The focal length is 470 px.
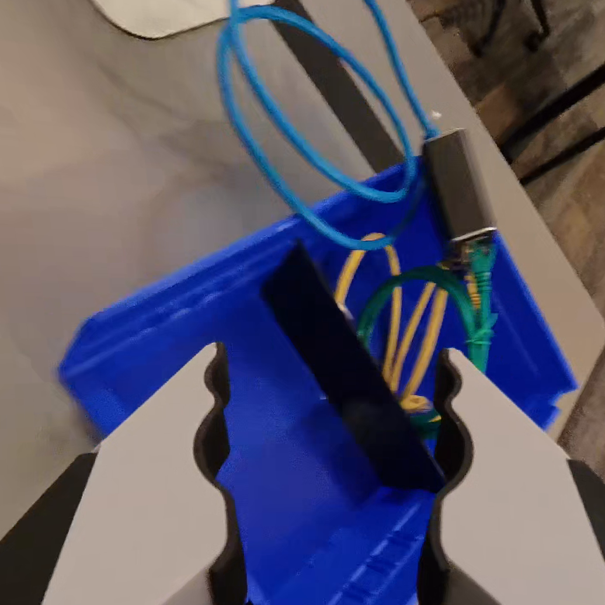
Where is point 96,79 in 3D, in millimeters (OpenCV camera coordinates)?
(-136, -139, 364)

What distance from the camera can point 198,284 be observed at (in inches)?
10.20

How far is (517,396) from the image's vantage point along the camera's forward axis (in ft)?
1.270

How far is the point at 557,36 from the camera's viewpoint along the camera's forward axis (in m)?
2.272

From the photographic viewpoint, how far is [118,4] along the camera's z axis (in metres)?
0.387

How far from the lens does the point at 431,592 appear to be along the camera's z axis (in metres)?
0.065

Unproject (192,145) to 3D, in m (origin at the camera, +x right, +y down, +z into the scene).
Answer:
(-0.078, -0.105, 0.382)

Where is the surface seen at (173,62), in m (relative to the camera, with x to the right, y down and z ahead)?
(-0.093, -0.165, 0.399)

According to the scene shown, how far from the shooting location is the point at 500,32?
2.025 m

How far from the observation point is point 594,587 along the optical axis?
0.188 ft

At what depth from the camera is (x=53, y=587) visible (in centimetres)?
6.1

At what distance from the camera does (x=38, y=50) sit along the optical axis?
1.152 ft
